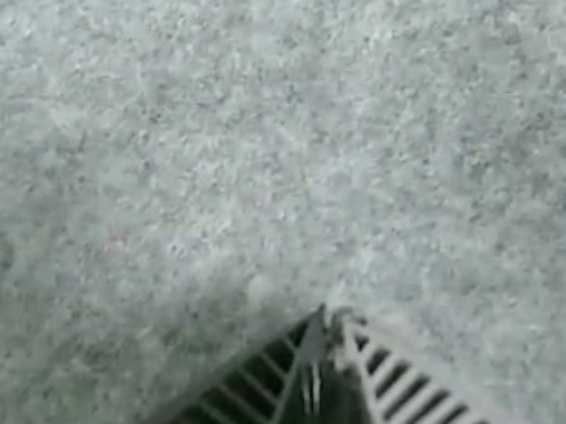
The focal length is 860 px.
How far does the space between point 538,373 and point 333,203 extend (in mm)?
51

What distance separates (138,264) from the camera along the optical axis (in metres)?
0.179

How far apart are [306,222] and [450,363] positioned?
0.040 m

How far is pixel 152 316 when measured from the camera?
17.4 centimetres

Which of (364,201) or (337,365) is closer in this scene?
(337,365)

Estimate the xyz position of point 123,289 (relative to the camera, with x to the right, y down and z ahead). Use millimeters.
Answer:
(-32, 16, 178)

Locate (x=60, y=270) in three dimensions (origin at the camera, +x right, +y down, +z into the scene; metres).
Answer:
(-0.046, 0.012, 0.185)

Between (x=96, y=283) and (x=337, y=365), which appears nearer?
(x=337, y=365)

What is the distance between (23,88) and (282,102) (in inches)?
2.51

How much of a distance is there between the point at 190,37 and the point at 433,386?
0.116m

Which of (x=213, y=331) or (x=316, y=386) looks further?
(x=213, y=331)

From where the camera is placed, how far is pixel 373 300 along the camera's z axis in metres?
0.160

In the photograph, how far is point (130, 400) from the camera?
0.169 meters

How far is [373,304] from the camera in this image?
16.0 centimetres

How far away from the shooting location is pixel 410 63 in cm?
17.7

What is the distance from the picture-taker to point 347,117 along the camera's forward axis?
177 millimetres

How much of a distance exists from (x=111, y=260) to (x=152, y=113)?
0.111 feet

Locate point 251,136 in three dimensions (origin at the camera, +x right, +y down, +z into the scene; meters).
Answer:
(-0.007, -0.016, 0.182)

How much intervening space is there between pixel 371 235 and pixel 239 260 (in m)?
0.027

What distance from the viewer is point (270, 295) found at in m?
0.168

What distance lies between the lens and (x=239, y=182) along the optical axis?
0.588 feet
